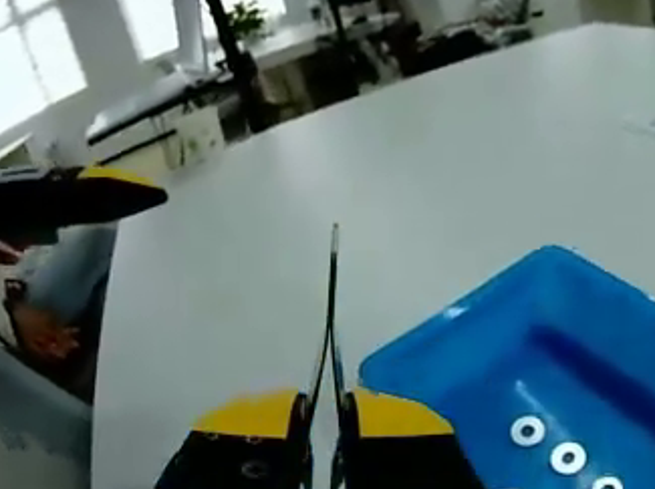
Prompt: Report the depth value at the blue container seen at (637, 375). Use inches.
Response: 6.3 inches

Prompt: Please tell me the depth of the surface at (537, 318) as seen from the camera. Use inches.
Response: 8.4 inches

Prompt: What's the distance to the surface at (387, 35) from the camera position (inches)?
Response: 87.5 inches

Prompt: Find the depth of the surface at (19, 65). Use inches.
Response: 122.4 inches

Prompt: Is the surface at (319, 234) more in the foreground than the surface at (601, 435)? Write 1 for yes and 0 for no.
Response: 0

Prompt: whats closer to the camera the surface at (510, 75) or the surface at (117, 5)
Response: The surface at (510, 75)

